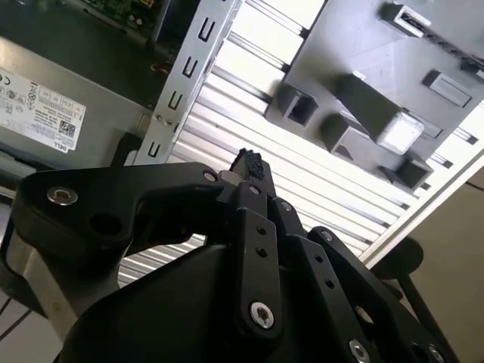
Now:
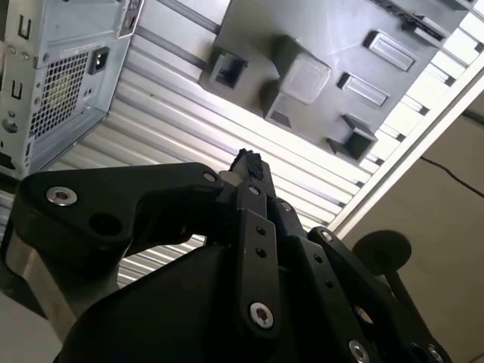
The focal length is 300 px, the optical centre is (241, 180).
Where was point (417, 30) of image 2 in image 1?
[479, 72]
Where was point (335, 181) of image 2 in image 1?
[382, 204]
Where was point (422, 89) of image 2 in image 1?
[473, 121]
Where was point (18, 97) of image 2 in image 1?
[151, 154]
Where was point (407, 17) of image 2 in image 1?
[471, 60]
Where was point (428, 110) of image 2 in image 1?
[476, 139]
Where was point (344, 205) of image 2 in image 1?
[388, 225]
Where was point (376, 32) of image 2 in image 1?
[438, 72]
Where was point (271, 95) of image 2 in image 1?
[336, 130]
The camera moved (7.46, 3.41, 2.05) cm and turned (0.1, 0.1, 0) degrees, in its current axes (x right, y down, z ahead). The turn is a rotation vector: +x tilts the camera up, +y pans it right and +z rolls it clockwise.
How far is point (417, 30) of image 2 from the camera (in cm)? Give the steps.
Match in image 1: (479, 72)
Lens distortion: small
With the camera's turn undone = (479, 72) rotated by (-0.1, -0.1, 0) degrees = (478, 73)
Disparity in x = 478 − 417 = 61 px
Pixels from centre = 478 − 241 = 237 px
Depth = (focal length × move right − pixels from centre × move ahead) / disparity = (300 × 7.46 − 237 × 2.05) / 61 = (2238 − 485.85) / 61 = 1752.15 / 61 = 28.7 cm
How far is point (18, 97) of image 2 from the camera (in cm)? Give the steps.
Match in image 1: (151, 154)
Lens distortion: small
With the camera's turn undone = (151, 154) rotated by (-0.1, -0.1, 0) degrees = (150, 155)
Disparity in x = 150 − 18 = 132 px
Pixels from centre = 150 − 241 = -91 px
Depth = (focal length × move right − pixels from centre × move ahead) / disparity = (300 × 7.46 − (-91) × 2.05) / 132 = (2238 − (-186.55)) / 132 = 2424.55 / 132 = 18.4 cm
